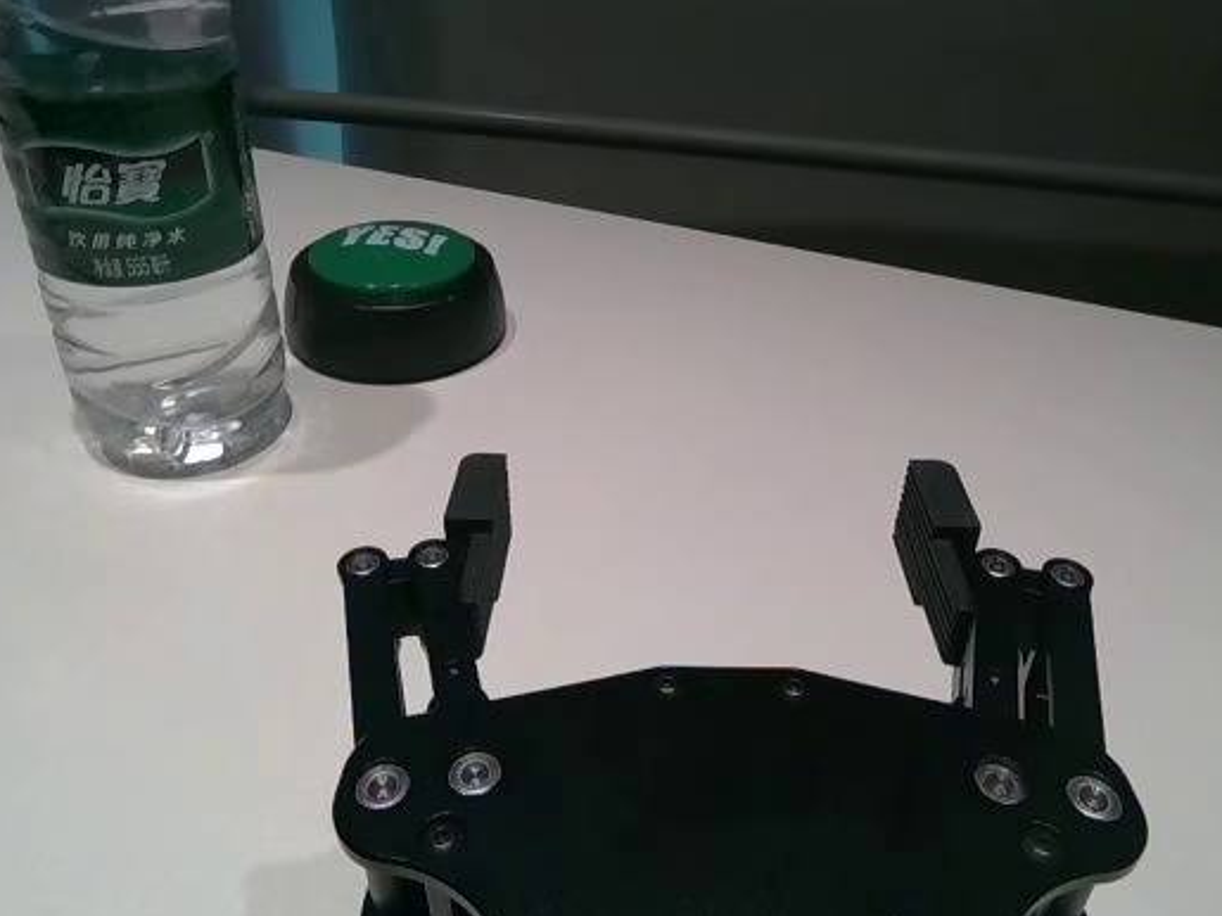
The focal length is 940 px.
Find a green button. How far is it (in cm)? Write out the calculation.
Location: (397, 257)
Edge pixels: (309, 258), (473, 258)
Apparent size = 473 − 309 = 164 px
Physical size ≈ 6.0 cm
Distance = focal length × physical size ÷ apparent size = 940 × 6.0 ÷ 164 = 34.4 cm
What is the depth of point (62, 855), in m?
0.187
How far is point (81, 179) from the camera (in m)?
0.235
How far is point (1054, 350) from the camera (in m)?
0.392
